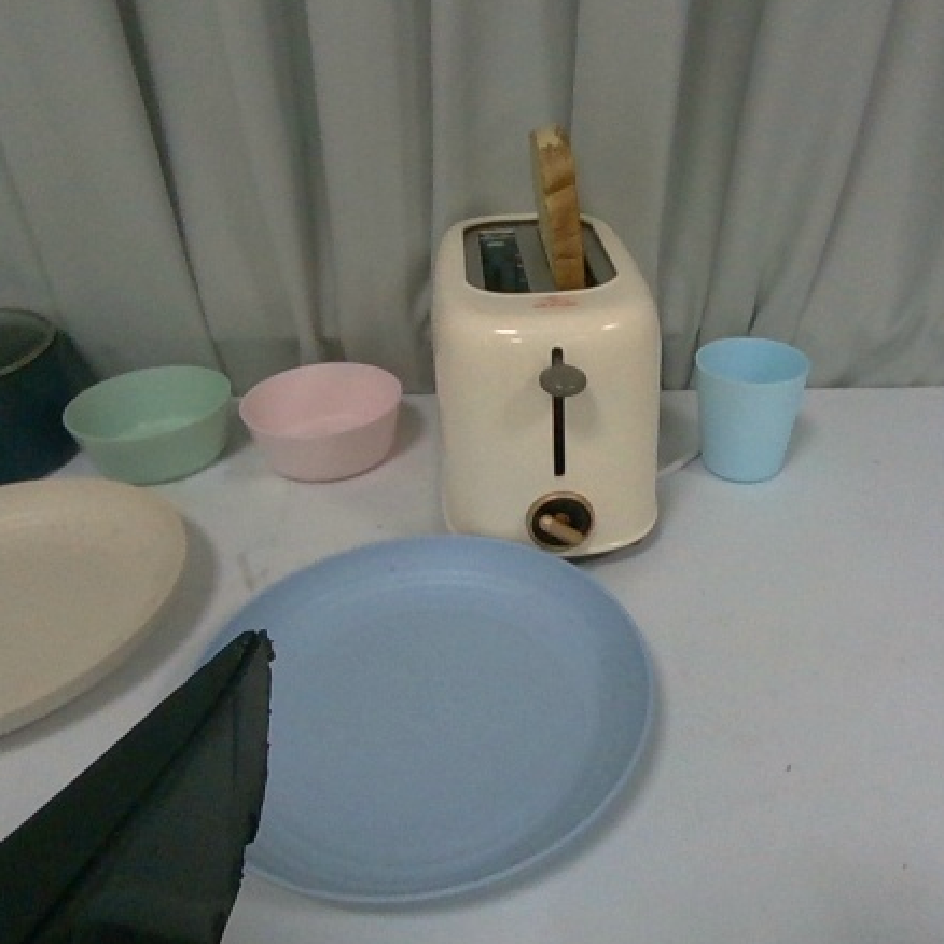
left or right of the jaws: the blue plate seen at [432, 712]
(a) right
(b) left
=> (b)
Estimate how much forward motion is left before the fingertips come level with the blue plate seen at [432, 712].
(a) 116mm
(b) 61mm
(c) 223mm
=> (c)
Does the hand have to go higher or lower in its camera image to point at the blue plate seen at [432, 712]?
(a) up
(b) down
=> (b)
